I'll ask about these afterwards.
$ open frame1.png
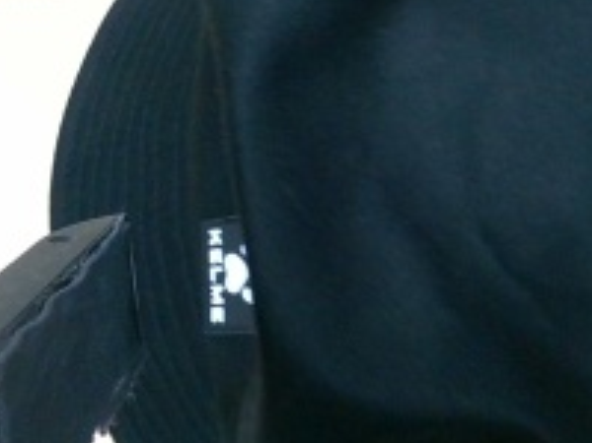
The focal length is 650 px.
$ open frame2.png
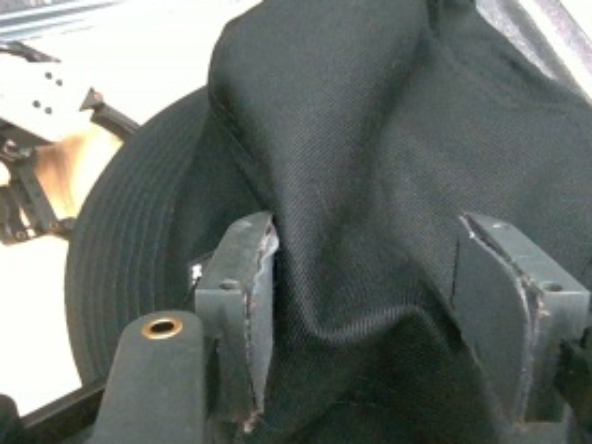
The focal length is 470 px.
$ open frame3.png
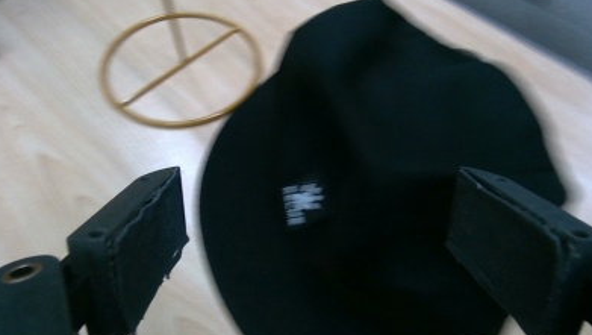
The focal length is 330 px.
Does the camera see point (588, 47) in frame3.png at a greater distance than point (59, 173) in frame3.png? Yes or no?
yes

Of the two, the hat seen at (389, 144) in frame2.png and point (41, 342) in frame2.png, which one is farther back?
The more distant is point (41, 342) in frame2.png.

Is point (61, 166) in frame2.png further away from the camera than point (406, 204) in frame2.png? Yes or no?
yes

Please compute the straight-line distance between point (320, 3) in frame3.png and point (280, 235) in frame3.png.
approx 30.1 centimetres

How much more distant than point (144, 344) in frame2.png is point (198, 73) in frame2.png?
Point (198, 73) in frame2.png is farther by 39.6 centimetres.

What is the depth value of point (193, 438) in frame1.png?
Close to 22.2 centimetres.

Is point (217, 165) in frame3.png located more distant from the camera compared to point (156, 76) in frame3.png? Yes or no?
no

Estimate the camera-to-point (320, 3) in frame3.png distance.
Estimated at 40.7 centimetres.

